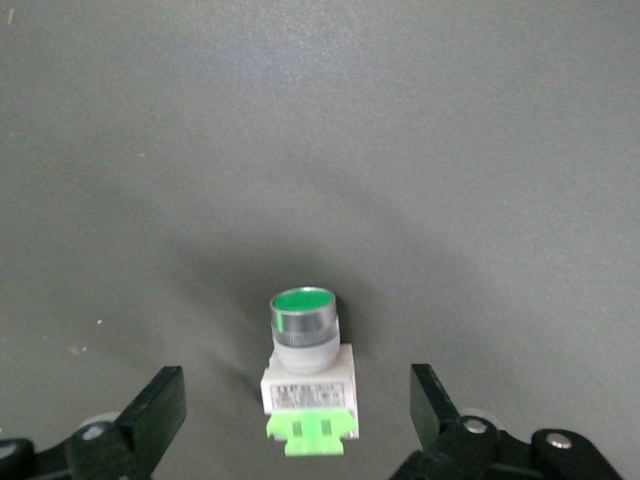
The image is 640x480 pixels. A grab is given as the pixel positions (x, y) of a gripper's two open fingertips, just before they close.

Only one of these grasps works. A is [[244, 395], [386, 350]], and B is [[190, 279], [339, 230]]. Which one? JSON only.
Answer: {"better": "A", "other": "misses"}

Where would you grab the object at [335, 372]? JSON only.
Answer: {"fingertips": [[247, 360], [380, 356]]}

